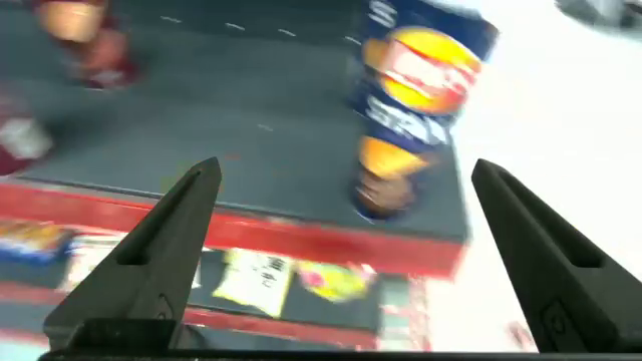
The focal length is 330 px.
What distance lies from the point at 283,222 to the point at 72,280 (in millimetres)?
611

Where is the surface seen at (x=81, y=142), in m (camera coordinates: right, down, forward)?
(-0.254, -0.041, 0.357)

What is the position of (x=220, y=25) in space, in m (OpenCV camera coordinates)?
(-0.146, -0.229, 0.490)

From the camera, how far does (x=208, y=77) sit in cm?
43.4

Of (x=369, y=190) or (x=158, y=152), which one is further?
(x=158, y=152)

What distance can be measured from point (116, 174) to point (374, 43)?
28.6cm

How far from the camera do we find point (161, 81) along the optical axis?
0.424m

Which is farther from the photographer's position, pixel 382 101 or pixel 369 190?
pixel 369 190

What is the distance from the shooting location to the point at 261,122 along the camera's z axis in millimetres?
385

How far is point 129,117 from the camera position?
38.4cm

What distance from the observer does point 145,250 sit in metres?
0.080

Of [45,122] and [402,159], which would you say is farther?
[45,122]

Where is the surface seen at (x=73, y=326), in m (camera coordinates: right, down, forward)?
(-0.046, 0.027, 0.062)

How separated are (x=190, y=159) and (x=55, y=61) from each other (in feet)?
0.893

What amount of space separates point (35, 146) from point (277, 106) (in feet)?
0.815

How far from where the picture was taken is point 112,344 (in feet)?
0.201

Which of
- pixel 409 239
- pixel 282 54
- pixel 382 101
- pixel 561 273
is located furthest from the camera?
pixel 282 54

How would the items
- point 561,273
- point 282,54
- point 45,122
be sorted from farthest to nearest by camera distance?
point 282,54 > point 45,122 > point 561,273

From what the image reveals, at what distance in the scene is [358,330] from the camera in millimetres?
656

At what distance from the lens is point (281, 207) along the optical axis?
31.6 centimetres

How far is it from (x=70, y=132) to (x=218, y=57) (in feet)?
0.664

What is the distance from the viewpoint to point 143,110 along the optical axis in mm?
392
